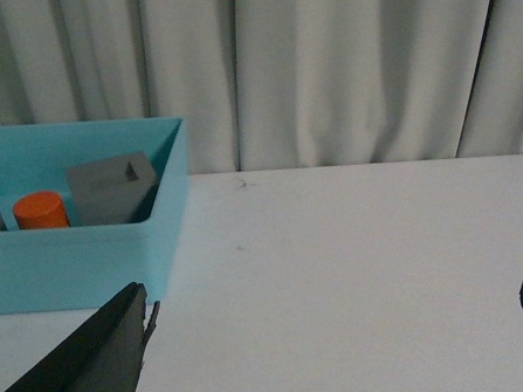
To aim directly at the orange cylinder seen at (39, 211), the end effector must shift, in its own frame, down.
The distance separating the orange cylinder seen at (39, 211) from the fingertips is 43cm.
